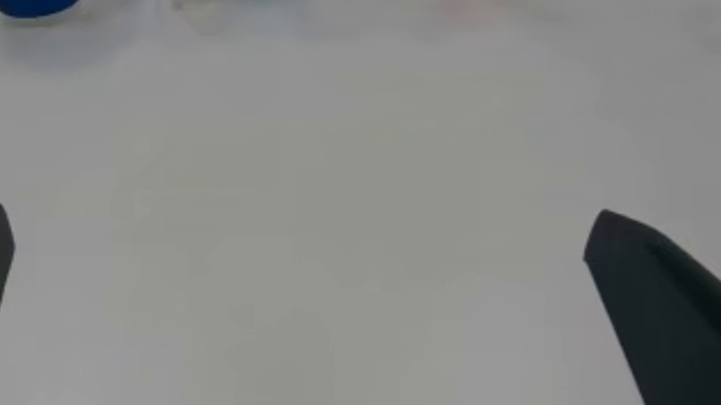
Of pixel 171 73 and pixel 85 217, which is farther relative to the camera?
pixel 171 73

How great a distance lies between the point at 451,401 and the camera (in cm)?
26.9

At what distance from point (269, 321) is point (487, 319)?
8.7 cm

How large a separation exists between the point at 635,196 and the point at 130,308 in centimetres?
24.0

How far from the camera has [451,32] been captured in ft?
1.615

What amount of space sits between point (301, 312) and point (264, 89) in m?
0.176

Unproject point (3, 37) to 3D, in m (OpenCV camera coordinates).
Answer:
(-0.239, -0.111, 0.469)

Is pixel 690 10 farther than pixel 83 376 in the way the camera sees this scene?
Yes

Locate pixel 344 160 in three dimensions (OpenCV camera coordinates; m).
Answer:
(-0.010, -0.021, 0.380)

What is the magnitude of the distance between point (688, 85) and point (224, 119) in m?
0.263

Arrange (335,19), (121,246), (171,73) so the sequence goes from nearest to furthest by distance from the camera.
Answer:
(121,246)
(171,73)
(335,19)

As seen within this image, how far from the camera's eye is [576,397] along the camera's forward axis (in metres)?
0.275

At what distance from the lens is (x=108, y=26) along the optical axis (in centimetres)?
48.6

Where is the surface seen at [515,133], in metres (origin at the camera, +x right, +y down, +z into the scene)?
(0.079, -0.036, 0.408)

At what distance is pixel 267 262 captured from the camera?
0.318 meters

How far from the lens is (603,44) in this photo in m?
0.487

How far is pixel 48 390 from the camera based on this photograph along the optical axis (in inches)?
10.10

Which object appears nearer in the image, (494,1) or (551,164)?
(551,164)

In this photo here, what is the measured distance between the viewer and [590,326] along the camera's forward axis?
30.2cm

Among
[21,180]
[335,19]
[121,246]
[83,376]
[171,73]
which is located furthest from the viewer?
[335,19]

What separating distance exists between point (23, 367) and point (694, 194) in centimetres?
31.2

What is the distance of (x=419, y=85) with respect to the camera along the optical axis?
17.32 inches

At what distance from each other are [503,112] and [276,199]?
143 mm
